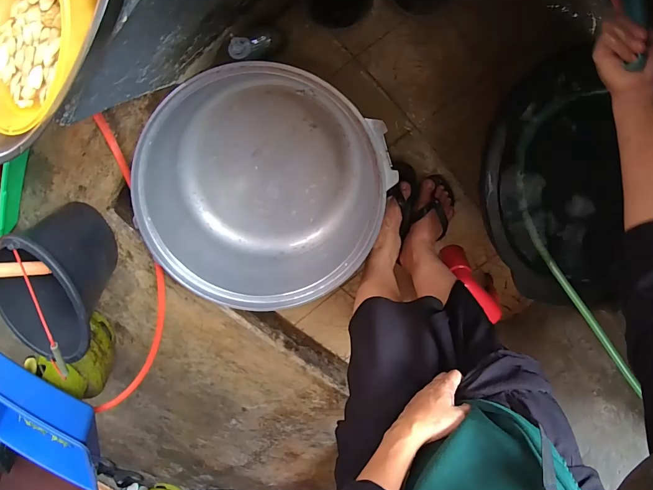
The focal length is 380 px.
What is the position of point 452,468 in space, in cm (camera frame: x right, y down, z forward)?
(13.0, 24.5, 35.2)

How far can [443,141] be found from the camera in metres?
0.803

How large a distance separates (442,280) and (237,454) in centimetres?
110.0

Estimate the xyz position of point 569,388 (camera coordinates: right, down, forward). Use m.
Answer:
(0.551, 0.324, 0.702)

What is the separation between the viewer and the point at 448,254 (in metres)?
0.916

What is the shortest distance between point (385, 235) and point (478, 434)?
1.679 ft

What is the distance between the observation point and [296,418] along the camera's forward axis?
1152 millimetres

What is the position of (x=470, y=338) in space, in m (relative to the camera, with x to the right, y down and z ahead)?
(0.225, 0.146, 0.560)

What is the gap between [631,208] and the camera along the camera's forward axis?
0.258m

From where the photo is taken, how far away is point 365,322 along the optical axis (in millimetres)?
611

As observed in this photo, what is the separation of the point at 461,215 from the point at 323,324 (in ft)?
1.609

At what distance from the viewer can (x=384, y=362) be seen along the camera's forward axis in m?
0.539

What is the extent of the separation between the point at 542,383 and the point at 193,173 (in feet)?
2.606

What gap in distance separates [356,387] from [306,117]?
0.537 m

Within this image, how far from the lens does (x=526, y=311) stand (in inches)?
37.20

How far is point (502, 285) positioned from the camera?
0.962 m

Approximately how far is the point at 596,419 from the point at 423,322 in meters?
0.478

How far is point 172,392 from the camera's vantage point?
1126 mm
